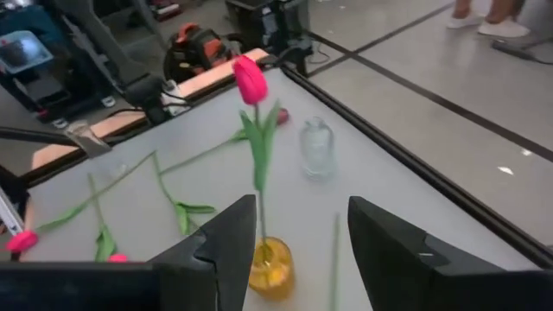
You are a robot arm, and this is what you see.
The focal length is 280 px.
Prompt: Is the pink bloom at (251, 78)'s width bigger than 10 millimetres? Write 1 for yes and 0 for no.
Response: 1

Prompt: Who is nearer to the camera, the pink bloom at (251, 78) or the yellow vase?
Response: the pink bloom

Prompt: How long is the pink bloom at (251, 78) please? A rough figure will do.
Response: 46 millimetres

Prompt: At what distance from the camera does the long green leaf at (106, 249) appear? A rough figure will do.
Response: 502 millimetres

